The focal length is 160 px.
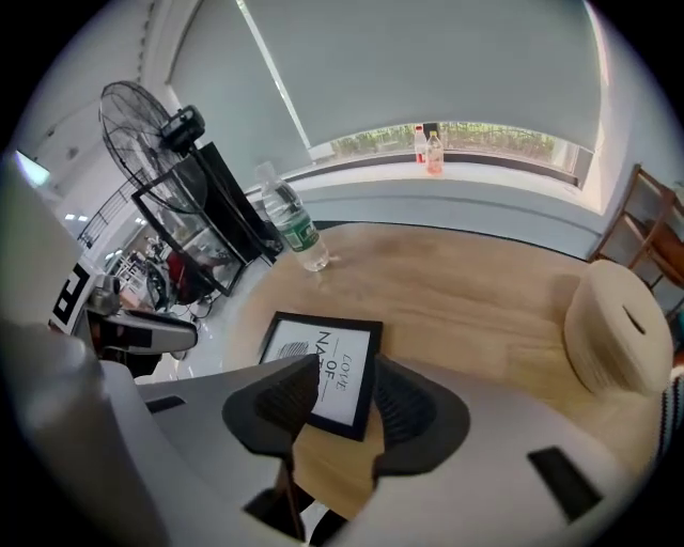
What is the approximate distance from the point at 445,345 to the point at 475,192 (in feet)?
2.767

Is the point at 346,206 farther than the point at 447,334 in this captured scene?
Yes

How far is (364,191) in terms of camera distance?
96.4 centimetres

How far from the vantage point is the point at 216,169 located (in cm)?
90.6

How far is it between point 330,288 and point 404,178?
79.9cm

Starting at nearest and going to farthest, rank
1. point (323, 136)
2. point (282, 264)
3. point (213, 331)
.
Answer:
point (282, 264) → point (323, 136) → point (213, 331)

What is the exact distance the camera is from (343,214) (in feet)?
3.986

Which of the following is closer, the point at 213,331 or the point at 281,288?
the point at 281,288

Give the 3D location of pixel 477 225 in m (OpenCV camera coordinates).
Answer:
(0.750, -0.282, 0.756)

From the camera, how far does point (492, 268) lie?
9.02 inches

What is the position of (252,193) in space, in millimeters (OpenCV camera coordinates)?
(-1317, -1173, 2023)

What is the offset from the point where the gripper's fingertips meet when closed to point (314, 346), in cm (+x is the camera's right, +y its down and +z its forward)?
(-4.0, 5.8, 13.6)

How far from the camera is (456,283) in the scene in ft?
0.784

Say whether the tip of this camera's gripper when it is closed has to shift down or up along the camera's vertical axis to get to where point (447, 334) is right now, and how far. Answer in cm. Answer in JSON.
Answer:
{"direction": "down", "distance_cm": 2.9}

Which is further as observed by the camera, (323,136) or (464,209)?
(323,136)

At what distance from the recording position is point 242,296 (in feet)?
4.277

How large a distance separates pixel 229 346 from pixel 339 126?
129.0 cm

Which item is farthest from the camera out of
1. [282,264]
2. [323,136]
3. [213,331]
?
[213,331]

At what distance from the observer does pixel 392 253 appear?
0.327 meters

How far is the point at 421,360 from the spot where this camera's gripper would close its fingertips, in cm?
14.8

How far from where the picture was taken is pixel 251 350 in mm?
279

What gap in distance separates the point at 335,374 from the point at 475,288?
0.823ft

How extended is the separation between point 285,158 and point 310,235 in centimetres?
150.8

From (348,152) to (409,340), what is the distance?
1438 mm

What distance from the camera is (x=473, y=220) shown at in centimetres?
74.5

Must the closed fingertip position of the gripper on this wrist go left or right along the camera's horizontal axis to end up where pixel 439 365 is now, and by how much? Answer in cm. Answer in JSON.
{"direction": "right", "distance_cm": 12.9}

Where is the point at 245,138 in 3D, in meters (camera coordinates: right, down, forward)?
(-1.034, -1.432, 1.246)
